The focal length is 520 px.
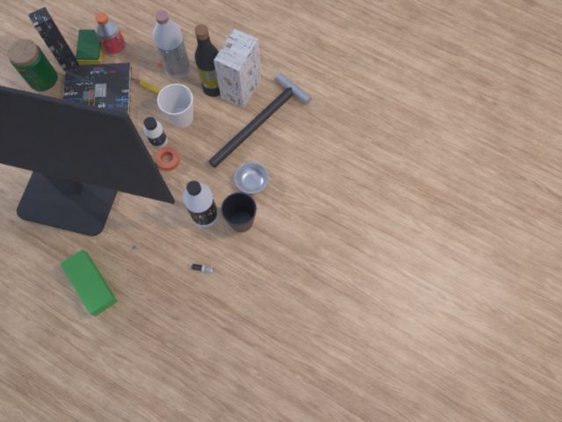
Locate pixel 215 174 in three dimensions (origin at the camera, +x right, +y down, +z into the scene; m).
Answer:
(-0.163, -0.091, 1.298)

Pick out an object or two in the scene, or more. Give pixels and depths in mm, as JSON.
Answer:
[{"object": "bottle", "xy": [170, 46], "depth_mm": 1264}]

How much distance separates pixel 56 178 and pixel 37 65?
0.319m

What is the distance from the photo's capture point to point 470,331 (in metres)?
1.170

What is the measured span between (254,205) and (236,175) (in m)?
0.124

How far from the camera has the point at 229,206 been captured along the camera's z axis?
3.984 feet

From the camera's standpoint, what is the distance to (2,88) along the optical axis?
0.783 meters

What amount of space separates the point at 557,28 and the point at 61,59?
4.424ft

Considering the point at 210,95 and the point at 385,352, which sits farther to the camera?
the point at 210,95

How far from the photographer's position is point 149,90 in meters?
1.367

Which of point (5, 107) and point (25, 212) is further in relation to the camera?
point (25, 212)

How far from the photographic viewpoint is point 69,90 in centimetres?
135.8

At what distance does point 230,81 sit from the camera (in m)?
1.263

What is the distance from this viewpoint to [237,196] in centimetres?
119.6

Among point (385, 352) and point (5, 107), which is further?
point (385, 352)

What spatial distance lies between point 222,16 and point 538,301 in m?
1.101

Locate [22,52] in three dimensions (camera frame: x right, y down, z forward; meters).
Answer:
(-0.632, -0.387, 1.269)

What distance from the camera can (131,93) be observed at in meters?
1.375
